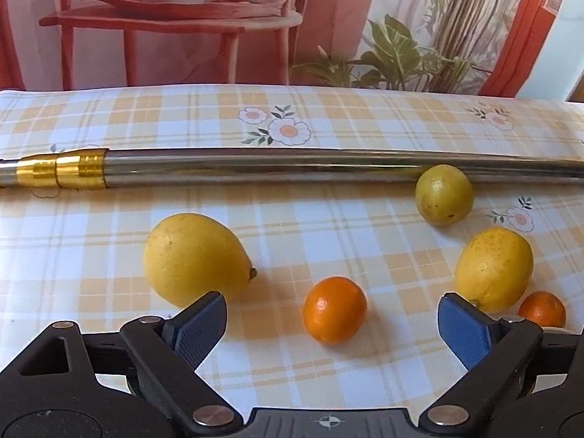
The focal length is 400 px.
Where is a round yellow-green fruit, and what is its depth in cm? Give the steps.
Pixel: (444, 194)
Edges: (426, 170), (460, 221)
Span in the image = sqrt((460 - 426)**2 + (221 - 170)**2) = 61 px
Actual span ~ 4.7 cm
Distance from the camera = focal length * actual span / span in the image = 400 * 4.7 / 61 = 30.8 cm
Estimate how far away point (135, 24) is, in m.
0.570
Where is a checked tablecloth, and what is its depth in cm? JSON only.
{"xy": [72, 259], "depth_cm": 22.7}
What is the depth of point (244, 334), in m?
0.227
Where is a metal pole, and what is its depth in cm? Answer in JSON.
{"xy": [285, 164], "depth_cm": 29.6}
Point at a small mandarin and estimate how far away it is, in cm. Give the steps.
Pixel: (335, 308)
Edges: (315, 340), (351, 280)
Span in the image = sqrt((351 - 315)**2 + (340 - 280)**2) = 70 px
Actual span ~ 4.0 cm
Distance from the camera = focal length * actual span / span in the image = 400 * 4.0 / 70 = 22.9 cm
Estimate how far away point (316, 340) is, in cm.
23.4
